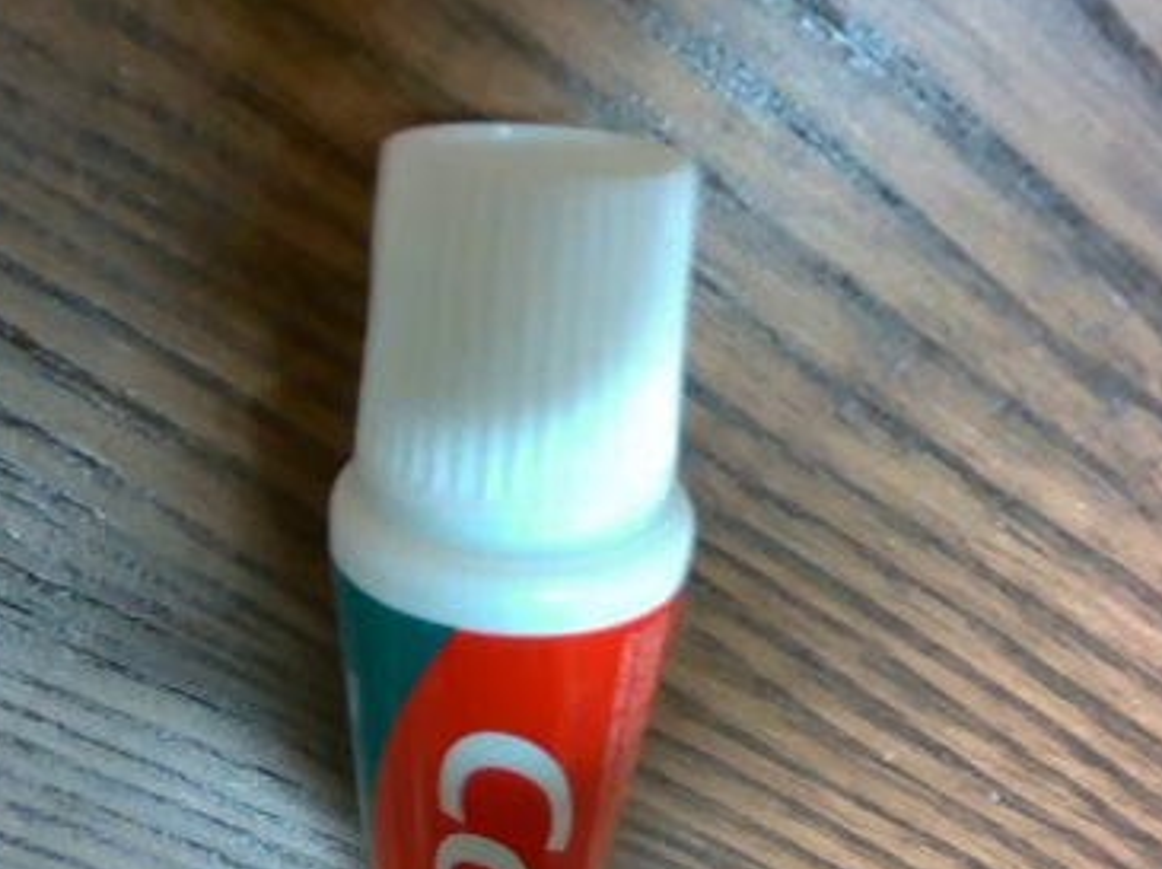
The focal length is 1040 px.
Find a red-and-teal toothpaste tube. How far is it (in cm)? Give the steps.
Location: (514, 517)
Edges: (341, 629), (668, 632)
Apparent size = √((668 − 341)² + (632 − 629)²) = 327 px
Actual size ≈ 2.1 cm
Distance = focal length × actual size / apparent size = 1040 × 2.1 / 327 = 6.7 cm
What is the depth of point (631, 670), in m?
0.065
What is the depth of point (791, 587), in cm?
8.2
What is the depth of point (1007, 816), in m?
0.095
